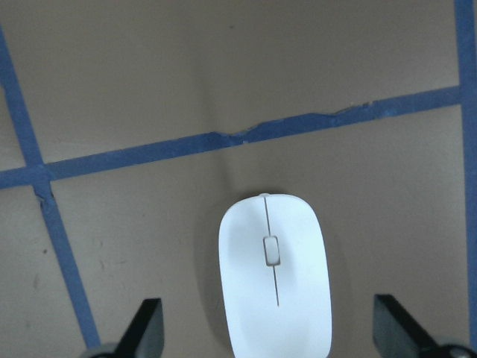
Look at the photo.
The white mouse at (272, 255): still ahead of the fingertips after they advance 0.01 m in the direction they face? Yes.
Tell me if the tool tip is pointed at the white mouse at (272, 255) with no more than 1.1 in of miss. Yes.
